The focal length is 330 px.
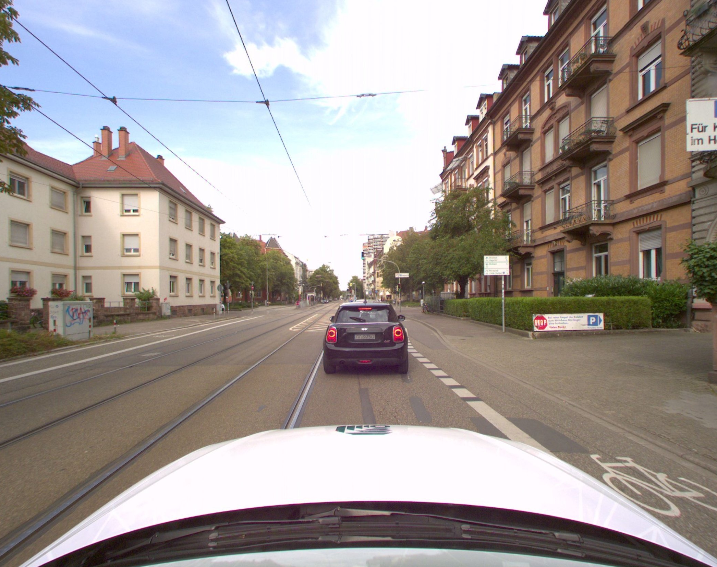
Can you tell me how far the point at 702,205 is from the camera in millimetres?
11077

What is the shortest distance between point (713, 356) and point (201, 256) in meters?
35.3

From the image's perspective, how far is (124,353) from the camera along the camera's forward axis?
32.2ft

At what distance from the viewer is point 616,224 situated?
48.5 feet

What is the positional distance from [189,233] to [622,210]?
31.2 metres

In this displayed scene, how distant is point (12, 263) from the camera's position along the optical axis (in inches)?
793

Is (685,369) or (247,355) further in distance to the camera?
(247,355)

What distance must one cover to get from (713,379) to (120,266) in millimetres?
30896

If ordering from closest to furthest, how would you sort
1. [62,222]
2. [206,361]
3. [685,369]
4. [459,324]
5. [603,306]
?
[685,369] < [206,361] < [603,306] < [459,324] < [62,222]

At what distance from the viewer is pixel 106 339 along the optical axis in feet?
43.7

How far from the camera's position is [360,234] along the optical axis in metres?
36.9

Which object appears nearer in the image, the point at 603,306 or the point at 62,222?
the point at 603,306

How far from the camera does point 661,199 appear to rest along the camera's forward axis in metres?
12.7

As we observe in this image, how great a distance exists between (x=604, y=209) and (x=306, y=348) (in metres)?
15.3

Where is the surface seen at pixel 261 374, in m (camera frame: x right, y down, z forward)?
(-1.99, 1.86, 6.75)

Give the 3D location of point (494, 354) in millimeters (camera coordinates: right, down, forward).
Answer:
(3632, 1871, 8772)

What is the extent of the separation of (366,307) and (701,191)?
1258 cm

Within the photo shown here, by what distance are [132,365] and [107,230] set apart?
2243 cm

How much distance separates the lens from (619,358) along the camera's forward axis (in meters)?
7.60

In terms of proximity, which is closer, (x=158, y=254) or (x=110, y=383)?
(x=110, y=383)

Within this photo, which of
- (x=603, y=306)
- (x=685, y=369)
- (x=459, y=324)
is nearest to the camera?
(x=685, y=369)

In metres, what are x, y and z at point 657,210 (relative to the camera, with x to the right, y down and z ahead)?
(11.38, -2.71, 12.77)

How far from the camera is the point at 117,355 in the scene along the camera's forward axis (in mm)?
9456
